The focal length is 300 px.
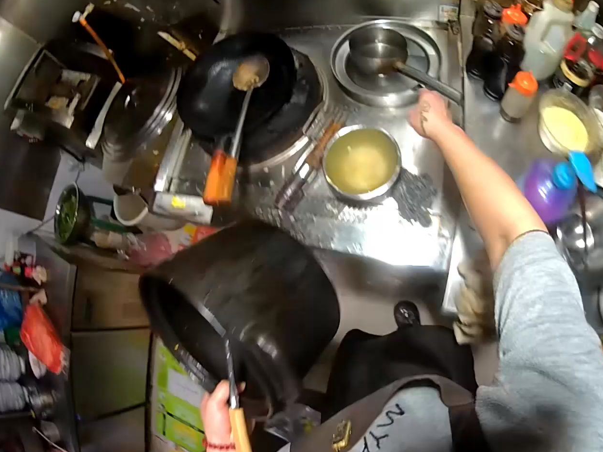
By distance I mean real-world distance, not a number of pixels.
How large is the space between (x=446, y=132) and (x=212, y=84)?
73.1cm

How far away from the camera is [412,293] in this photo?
160.6cm

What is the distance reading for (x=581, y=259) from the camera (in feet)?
1.410

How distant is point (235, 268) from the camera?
268 mm

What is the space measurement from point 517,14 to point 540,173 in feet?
1.271

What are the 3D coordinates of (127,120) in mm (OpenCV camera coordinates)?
(-847, -504, 1191)

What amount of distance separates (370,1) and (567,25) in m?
0.720

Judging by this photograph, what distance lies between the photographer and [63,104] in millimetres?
1099

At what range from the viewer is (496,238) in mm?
282

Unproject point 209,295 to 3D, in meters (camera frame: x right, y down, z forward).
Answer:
(-0.078, 0.059, 0.239)

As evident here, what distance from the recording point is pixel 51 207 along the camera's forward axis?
1.564 m

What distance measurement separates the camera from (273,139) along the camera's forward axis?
74.9 cm

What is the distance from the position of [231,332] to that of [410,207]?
0.533 meters

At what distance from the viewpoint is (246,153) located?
30.79 inches

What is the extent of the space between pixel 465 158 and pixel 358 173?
0.338 meters

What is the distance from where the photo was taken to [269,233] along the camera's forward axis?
1.082 ft

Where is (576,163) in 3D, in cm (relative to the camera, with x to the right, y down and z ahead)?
(34.9, -8.0, 24.9)
